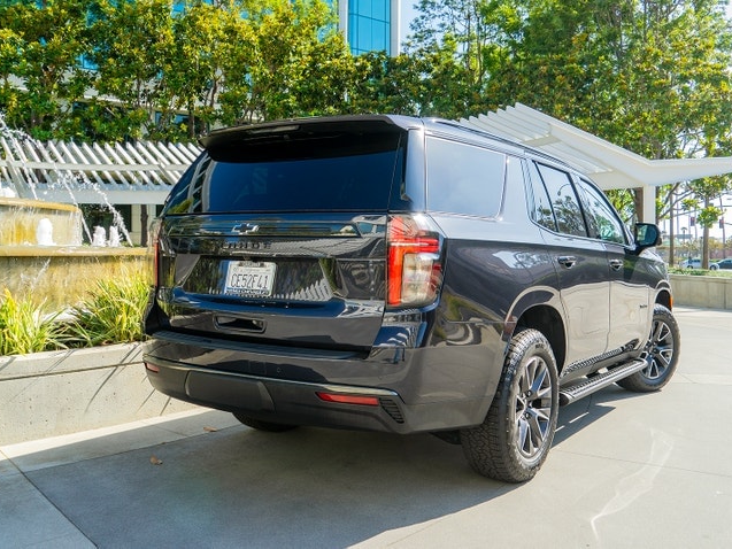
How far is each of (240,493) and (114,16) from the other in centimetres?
2174

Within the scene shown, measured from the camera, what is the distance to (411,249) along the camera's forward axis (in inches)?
116

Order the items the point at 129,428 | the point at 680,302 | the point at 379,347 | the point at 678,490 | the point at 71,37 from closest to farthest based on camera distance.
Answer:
1. the point at 379,347
2. the point at 678,490
3. the point at 129,428
4. the point at 680,302
5. the point at 71,37

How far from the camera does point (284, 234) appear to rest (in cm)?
313

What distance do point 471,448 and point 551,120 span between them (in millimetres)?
11237

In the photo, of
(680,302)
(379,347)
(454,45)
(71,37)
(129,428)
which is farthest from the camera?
(454,45)

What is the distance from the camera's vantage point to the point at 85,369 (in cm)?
457

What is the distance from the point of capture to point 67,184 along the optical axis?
18737 mm

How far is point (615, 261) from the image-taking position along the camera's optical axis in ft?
16.2

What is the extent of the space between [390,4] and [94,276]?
132 ft

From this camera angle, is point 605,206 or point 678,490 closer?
point 678,490

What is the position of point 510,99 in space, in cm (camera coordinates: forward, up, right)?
(2311, 623, 514)

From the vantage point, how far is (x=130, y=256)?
22.1 feet

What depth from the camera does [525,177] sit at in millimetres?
4130

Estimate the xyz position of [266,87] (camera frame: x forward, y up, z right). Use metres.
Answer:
(23.30, 6.72, -3.60)

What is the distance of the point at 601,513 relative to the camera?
335 centimetres

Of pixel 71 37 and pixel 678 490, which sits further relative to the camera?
pixel 71 37

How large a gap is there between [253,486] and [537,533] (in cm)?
156

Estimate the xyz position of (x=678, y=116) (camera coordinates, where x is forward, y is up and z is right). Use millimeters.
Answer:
(19289, 4672, 9238)

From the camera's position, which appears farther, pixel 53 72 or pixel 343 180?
pixel 53 72

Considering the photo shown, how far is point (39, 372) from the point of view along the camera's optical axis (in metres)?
4.34

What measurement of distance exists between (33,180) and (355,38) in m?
26.4

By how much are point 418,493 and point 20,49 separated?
2200cm
